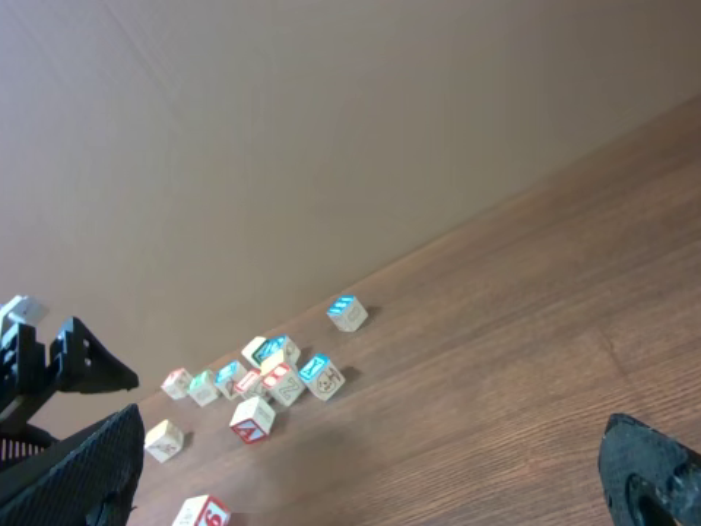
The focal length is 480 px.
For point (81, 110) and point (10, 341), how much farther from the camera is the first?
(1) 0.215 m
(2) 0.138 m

1

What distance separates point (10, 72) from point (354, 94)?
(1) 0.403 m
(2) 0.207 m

1

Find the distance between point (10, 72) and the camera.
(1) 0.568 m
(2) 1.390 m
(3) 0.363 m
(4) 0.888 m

1

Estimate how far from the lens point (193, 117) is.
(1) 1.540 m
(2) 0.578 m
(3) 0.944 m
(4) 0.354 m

2

